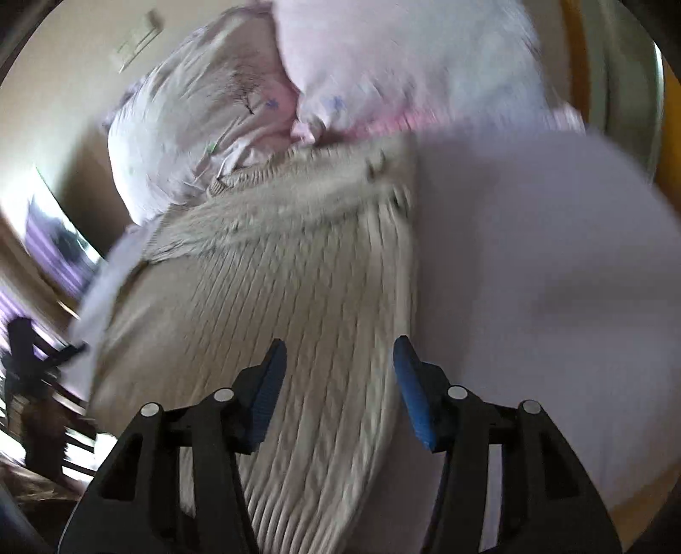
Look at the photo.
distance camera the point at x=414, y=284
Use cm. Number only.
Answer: 16.4
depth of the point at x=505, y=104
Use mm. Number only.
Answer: 258
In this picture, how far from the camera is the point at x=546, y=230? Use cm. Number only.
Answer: 14.9
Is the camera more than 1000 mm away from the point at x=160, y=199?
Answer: nope
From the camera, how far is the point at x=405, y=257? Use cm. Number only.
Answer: 17.5
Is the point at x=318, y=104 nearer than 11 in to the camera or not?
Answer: nope
